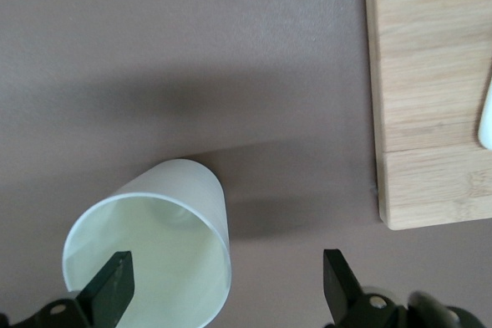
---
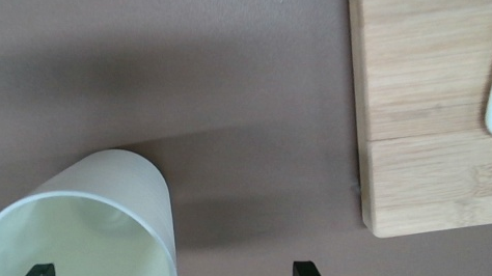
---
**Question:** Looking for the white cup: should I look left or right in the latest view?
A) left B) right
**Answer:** A

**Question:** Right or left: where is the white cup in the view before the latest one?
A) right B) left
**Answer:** B

